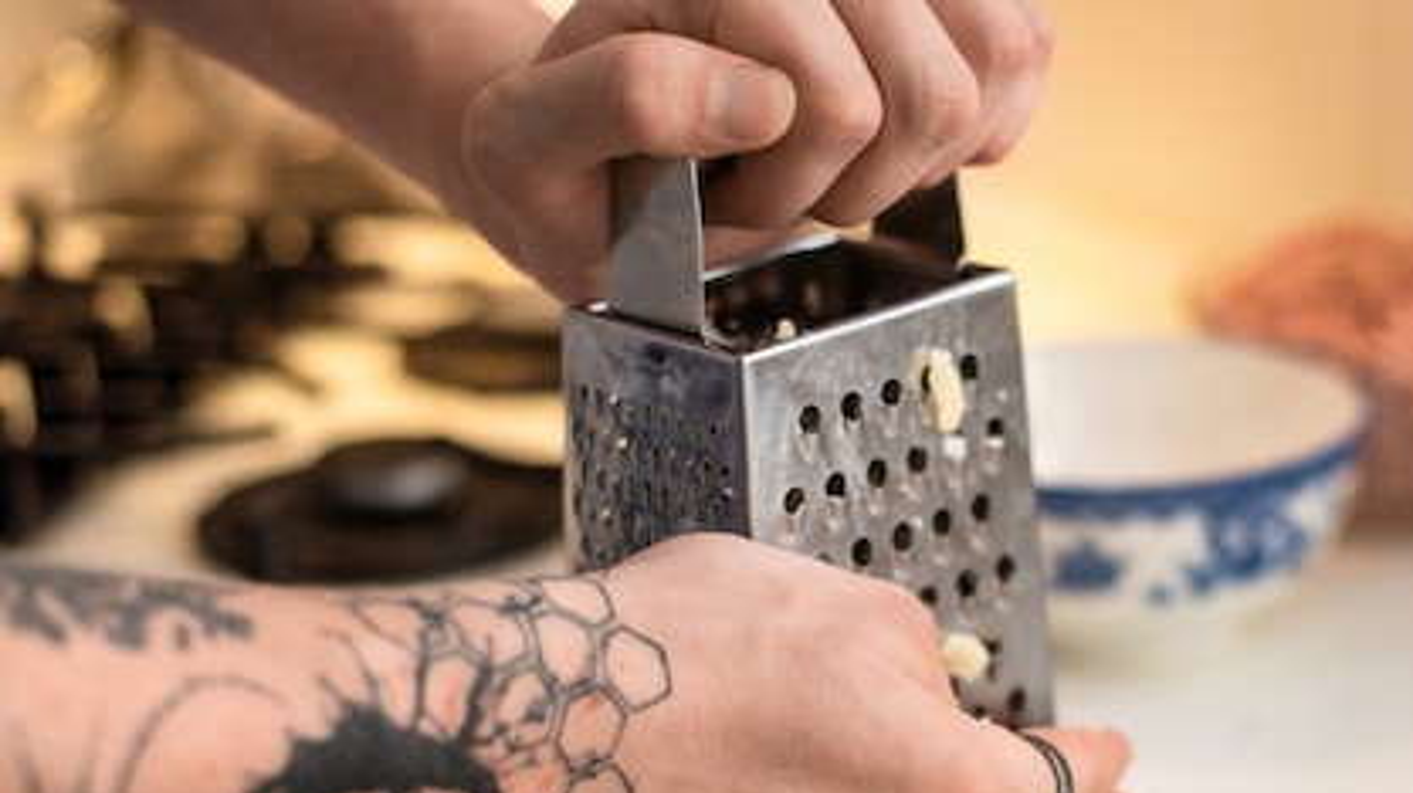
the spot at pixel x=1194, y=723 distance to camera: 113 centimetres
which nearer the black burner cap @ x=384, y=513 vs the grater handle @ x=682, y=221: the grater handle
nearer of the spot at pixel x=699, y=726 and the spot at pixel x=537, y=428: the spot at pixel x=699, y=726
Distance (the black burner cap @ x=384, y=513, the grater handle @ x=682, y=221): 42 centimetres
